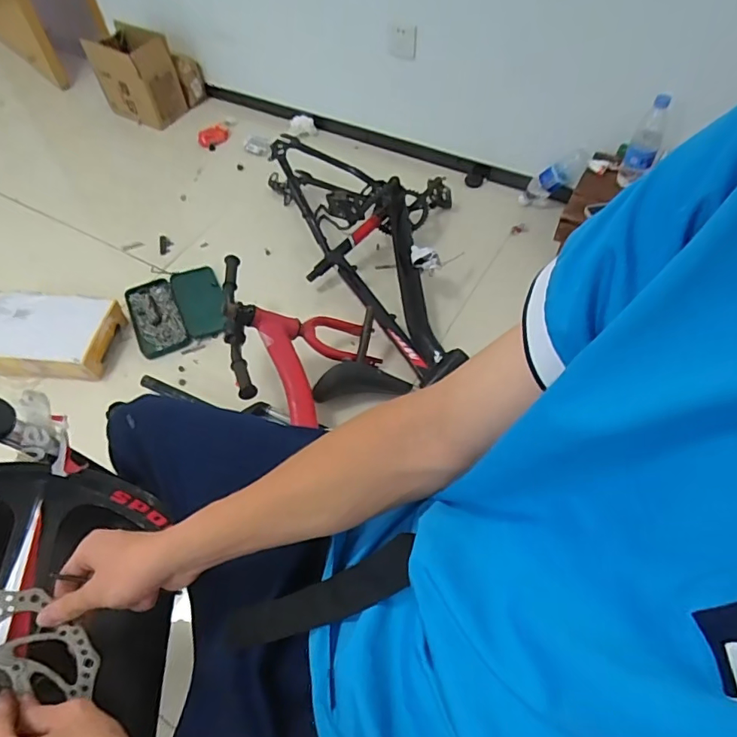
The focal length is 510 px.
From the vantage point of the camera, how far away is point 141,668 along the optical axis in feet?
1.617

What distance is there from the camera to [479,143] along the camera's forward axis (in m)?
1.533

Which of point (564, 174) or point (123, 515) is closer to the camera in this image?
point (123, 515)

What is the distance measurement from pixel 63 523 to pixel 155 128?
1.737 m

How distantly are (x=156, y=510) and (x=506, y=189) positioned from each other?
4.638 feet

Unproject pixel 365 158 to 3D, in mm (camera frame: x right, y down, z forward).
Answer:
(-11, -705, 1764)

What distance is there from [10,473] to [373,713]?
423 mm

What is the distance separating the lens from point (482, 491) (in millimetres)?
319

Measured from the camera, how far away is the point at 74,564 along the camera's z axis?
0.439 m

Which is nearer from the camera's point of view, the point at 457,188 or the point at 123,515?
the point at 123,515

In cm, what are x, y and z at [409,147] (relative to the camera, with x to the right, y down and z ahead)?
(13.2, -70.7, 168.3)

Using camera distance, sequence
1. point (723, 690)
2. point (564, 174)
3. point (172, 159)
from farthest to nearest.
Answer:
point (172, 159) > point (564, 174) > point (723, 690)

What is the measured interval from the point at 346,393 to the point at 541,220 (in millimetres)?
812

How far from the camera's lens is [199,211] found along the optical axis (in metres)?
1.596

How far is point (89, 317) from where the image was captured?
1281 millimetres

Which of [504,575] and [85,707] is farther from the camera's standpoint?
[85,707]

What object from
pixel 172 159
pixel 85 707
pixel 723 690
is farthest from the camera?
pixel 172 159

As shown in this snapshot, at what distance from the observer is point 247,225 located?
1568mm

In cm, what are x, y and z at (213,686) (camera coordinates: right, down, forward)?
(-13.1, 27.0, 42.4)

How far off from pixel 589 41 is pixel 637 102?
405 mm

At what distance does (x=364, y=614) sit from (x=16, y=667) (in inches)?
11.35

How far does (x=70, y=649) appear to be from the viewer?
1.386ft

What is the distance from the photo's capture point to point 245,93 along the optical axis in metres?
1.840
